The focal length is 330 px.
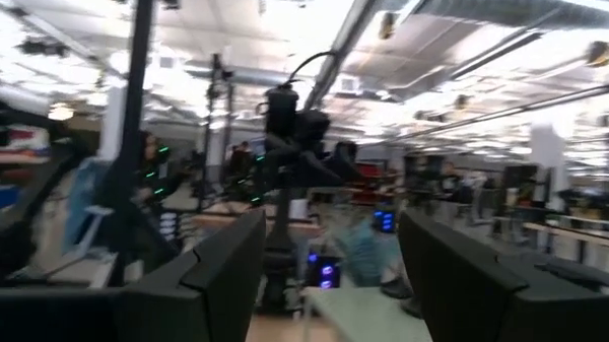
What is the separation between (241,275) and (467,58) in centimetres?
492.5

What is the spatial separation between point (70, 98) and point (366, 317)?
19.270ft

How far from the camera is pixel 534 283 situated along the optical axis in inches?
2.38

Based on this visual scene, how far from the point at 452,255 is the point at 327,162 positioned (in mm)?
462

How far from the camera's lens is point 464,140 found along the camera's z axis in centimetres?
540.1

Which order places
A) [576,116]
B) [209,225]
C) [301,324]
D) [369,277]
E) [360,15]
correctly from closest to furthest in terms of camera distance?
1. [369,277]
2. [301,324]
3. [209,225]
4. [360,15]
5. [576,116]

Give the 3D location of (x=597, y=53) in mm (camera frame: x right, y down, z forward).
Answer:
(2914, -1171, 3240)

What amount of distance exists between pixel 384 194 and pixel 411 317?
17.055 feet

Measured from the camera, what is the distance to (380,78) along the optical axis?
514.2 centimetres

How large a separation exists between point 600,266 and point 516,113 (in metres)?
2.937

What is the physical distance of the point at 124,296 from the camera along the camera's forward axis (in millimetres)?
37

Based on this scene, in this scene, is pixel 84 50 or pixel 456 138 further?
pixel 456 138

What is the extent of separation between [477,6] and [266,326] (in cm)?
263.5

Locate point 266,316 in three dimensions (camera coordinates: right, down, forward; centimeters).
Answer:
(-8.5, 32.4, 73.9)

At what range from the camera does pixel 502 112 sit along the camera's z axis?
5.268 meters

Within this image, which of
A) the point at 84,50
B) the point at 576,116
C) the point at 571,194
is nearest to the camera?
the point at 571,194

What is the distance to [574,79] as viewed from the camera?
14.456 ft

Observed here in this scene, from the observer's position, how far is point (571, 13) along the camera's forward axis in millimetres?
2415

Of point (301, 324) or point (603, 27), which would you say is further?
point (603, 27)

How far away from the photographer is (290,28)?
3874 millimetres

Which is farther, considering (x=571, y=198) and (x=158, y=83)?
(x=158, y=83)

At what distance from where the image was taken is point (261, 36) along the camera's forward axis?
4.098 m

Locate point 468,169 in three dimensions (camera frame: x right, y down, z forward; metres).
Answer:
(2.670, -0.018, 5.354)
